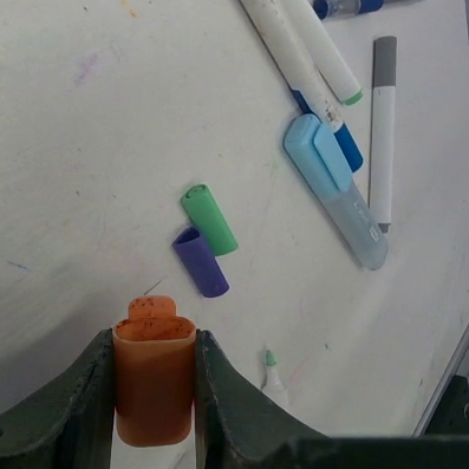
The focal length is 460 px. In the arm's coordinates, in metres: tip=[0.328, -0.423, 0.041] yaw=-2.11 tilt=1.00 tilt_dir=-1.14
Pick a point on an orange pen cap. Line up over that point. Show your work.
Orange pen cap: at (155, 378)
Spot straight below the gripper: (109, 320)
Offset right in the image ≈ -0.015 m (as if seen from straight overhead; perspective puts the point's pixel right of the landing spot)
Offset up in the image ≈ -0.006 m
Image right, in the arm's axes = (cos(yaw), sin(yaw)) = (cos(-2.11), sin(-2.11)) = (-0.513, -0.858)
Image up, in the arm's axes = (-sin(yaw), cos(yaw)) = (0.858, -0.513)
Move = offset right × image right + offset up × image up = -0.015 × (-0.513, -0.858) + (-0.006) × (0.858, -0.513) = (0.003, 0.016) m
Target = tip + move = (0.328, -0.423) + (0.003, 0.016) = (0.331, -0.407) m
Length of the move = √(0.003² + 0.016²) = 0.016 m
Lined up to begin with (within 0.02 m)? 0.016 < 0.02, so yes
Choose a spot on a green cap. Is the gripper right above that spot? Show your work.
Green cap: at (209, 217)
Spot straight below the gripper: (109, 320)
Offset right in the image ≈ 0.042 m
Offset up in the image ≈ 0.038 m
Image right, in the arm's axes = (cos(yaw), sin(yaw)) = (cos(-2.11), sin(-2.11)) = (-0.513, -0.858)
Image up, in the arm's axes = (-sin(yaw), cos(yaw)) = (0.858, -0.513)
Move = offset right × image right + offset up × image up = 0.042 × (-0.513, -0.858) + 0.038 × (0.858, -0.513) = (0.011, -0.056) m
Target = tip + move = (0.328, -0.423) + (0.011, -0.056) = (0.339, -0.479) m
Length of the move = √(0.011² + (-0.056)²) = 0.057 m
Lined up (within 0.02 m)? 0.057 ≥ 0.02, so no
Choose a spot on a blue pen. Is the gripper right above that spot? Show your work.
Blue pen: at (365, 0)
Spot straight below the gripper: (109, 320)
Offset right in the image ≈ 0.165 m
Offset up in the image ≈ 0.163 m
Image right, in the arm's axes = (cos(yaw), sin(yaw)) = (cos(-2.11), sin(-2.11)) = (-0.513, -0.858)
Image up, in the arm's axes = (-sin(yaw), cos(yaw)) = (0.858, -0.513)
Move = offset right × image right + offset up × image up = 0.165 × (-0.513, -0.858) + 0.163 × (0.858, -0.513) = (0.055, -0.225) m
Target = tip + move = (0.328, -0.423) + (0.055, -0.225) = (0.383, -0.648) m
Length of the move = √(0.055² + (-0.225)²) = 0.232 m
Lined up (within 0.02 m)? 0.232 ≥ 0.02, so no
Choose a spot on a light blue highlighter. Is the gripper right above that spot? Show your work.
Light blue highlighter: at (336, 190)
Spot straight below the gripper: (109, 320)
Offset right in the image ≈ 0.131 m
Offset up in the image ≈ 0.053 m
Image right, in the arm's axes = (cos(yaw), sin(yaw)) = (cos(-2.11), sin(-2.11)) = (-0.513, -0.858)
Image up, in the arm's axes = (-sin(yaw), cos(yaw)) = (0.858, -0.513)
Move = offset right × image right + offset up × image up = 0.131 × (-0.513, -0.858) + 0.053 × (0.858, -0.513) = (-0.022, -0.140) m
Target = tip + move = (0.328, -0.423) + (-0.022, -0.140) = (0.306, -0.563) m
Length of the move = √((-0.022)² + (-0.140)²) = 0.142 m
Lined up (within 0.02 m)? 0.142 ≥ 0.02, so no
